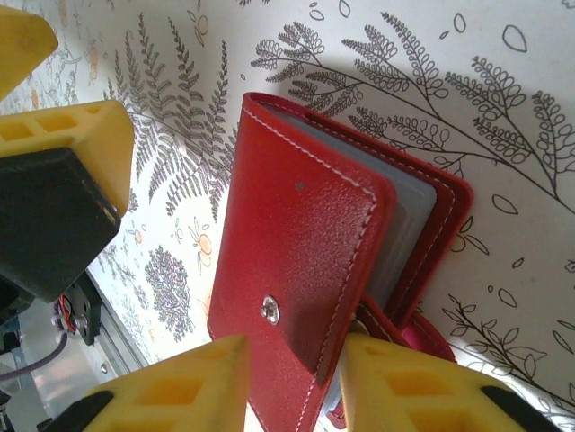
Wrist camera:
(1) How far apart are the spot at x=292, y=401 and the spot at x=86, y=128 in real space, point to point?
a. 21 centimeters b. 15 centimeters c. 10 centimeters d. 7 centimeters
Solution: c. 10 centimeters
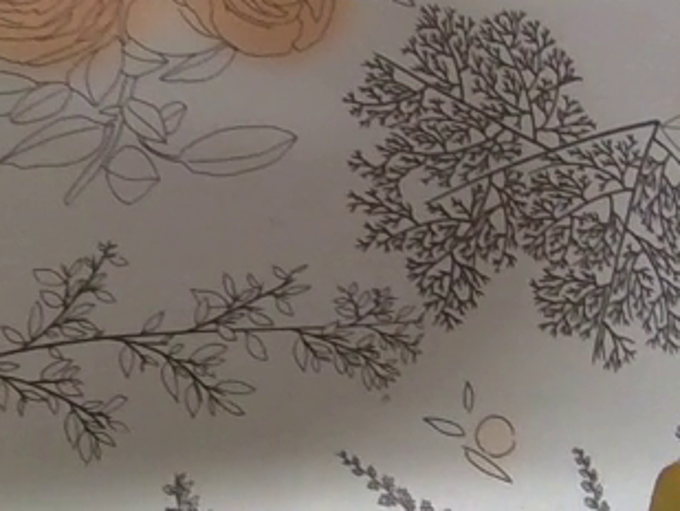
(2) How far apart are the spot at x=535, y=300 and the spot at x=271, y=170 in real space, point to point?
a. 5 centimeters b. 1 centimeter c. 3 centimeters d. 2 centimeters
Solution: a. 5 centimeters
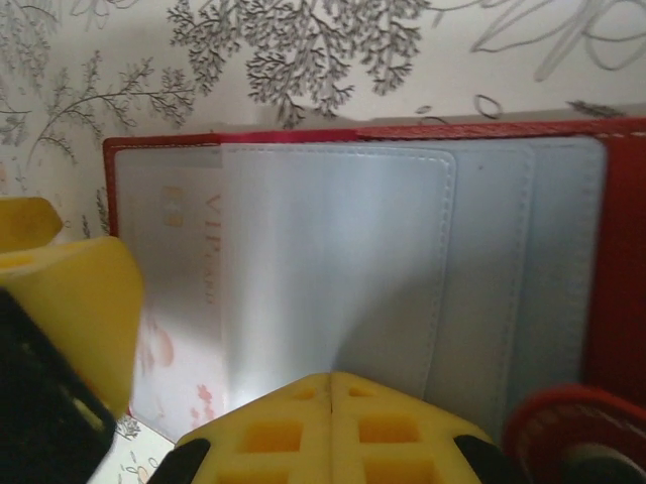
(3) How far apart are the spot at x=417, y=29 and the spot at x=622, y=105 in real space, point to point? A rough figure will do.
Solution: 4 centimeters
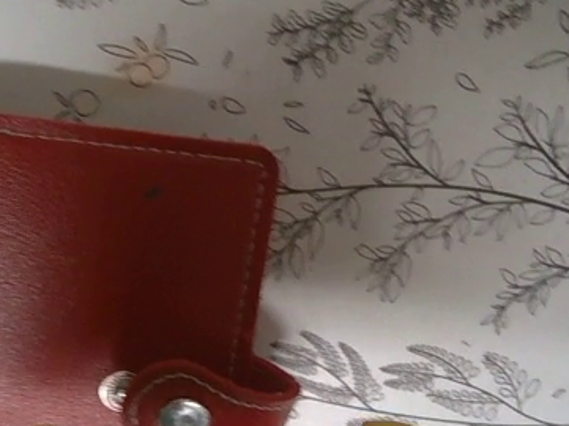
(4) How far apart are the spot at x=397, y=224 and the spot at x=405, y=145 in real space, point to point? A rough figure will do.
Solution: 2 centimeters
